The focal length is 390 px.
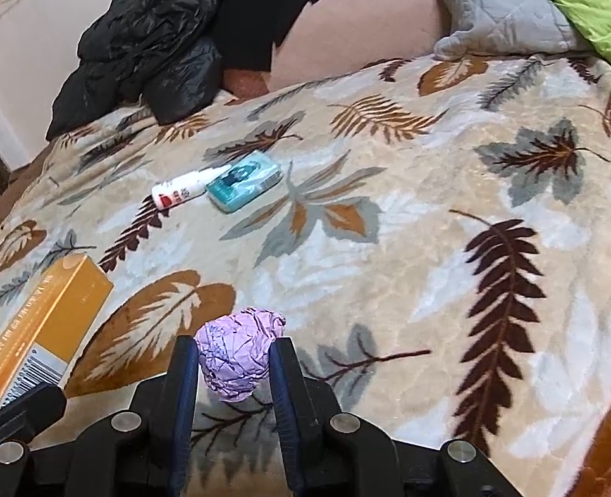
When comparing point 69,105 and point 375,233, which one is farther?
point 69,105

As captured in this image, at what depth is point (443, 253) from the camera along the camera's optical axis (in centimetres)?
28.0

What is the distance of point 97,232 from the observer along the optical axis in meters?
0.43

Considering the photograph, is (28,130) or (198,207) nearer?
(198,207)

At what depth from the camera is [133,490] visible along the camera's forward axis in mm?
63

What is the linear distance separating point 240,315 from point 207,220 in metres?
0.29

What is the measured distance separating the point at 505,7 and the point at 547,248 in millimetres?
470

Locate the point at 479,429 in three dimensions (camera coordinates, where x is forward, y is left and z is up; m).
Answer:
(0.182, -0.099, -0.096)

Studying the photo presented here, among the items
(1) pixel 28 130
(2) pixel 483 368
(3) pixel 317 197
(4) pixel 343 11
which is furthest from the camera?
(1) pixel 28 130

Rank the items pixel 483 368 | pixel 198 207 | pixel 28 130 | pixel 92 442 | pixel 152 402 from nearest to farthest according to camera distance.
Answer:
pixel 92 442 → pixel 152 402 → pixel 483 368 → pixel 198 207 → pixel 28 130

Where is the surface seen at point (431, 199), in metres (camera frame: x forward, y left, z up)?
(0.332, -0.113, 0.043)

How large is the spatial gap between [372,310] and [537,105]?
0.37 meters

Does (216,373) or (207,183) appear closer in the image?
(216,373)

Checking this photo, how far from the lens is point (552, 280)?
230 mm

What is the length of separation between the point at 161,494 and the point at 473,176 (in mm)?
350

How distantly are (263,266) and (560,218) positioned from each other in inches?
10.00

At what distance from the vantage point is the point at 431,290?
25.7cm

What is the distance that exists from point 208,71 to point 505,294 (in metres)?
0.65

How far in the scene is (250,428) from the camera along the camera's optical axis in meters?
0.21

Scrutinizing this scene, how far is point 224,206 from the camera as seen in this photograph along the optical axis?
1.321ft

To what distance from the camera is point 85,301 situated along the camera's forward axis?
0.512 feet

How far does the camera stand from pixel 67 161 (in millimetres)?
667

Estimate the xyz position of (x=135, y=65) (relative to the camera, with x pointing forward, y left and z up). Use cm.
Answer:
(66.0, 32.5, 37.0)
